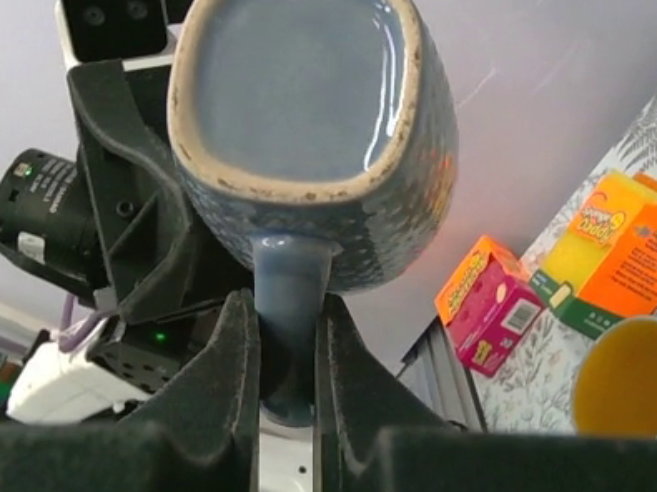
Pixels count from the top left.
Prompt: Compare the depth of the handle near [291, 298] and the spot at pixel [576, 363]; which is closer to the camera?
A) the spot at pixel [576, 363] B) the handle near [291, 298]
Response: B

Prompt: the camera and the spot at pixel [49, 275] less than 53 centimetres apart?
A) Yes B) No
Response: A

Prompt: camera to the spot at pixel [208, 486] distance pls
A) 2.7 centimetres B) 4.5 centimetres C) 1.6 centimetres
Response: B

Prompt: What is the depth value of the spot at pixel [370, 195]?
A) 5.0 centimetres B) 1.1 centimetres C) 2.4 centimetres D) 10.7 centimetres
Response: D

